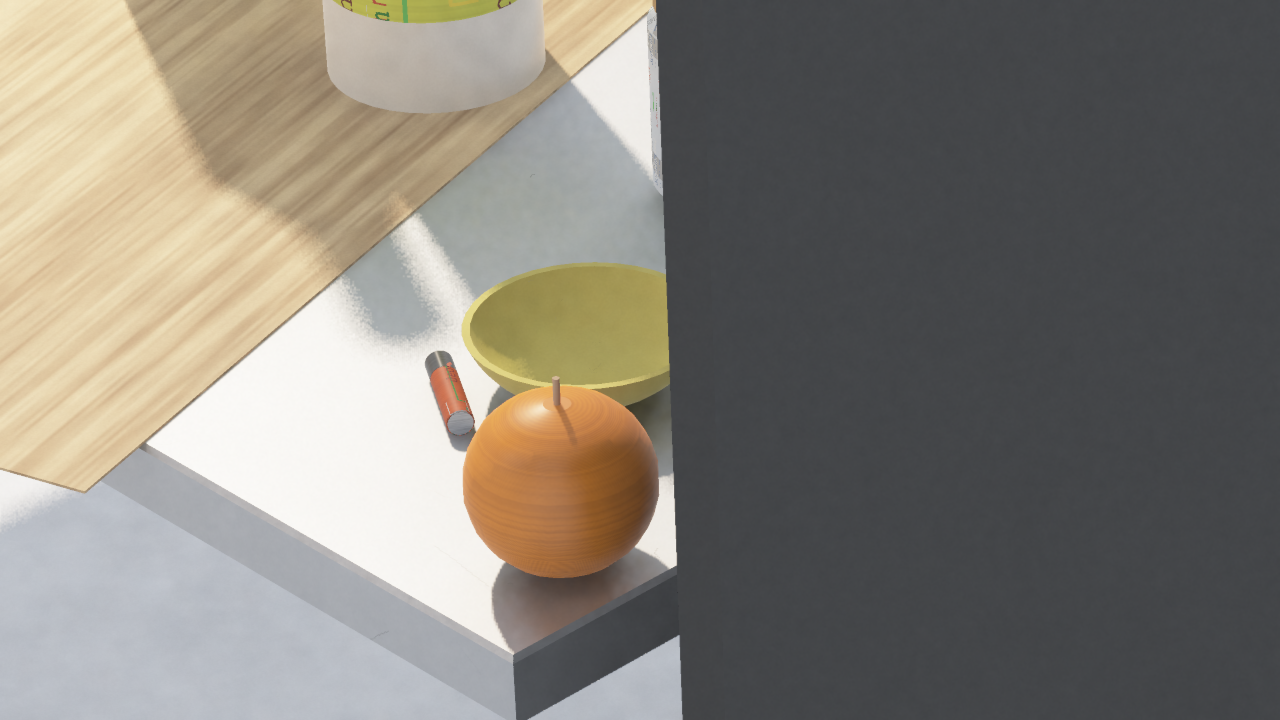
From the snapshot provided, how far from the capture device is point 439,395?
1936mm

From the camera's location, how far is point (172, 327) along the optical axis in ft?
6.55

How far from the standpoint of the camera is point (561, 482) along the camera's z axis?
5.926 feet

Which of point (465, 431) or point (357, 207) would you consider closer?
point (465, 431)

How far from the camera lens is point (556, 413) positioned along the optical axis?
1819 mm

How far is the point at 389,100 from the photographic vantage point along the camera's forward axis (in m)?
2.13

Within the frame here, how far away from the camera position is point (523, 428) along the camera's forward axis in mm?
1816

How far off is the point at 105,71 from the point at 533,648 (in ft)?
1.50

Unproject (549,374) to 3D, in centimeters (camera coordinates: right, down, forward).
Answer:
(-3.3, 0.5, 195.3)

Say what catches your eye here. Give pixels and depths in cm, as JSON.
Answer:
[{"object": "bowl", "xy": [574, 330], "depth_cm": 197.7}]

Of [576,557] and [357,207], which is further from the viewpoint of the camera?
[357,207]

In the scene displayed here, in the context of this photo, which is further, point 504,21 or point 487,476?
point 504,21

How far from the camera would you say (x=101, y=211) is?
6.808 feet

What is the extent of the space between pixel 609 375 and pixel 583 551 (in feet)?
0.48

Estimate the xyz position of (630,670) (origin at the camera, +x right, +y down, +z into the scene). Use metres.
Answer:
(-0.005, 0.166, 2.886)

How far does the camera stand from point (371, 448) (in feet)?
6.30

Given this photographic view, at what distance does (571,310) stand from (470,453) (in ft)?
0.53

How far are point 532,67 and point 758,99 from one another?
0.55m
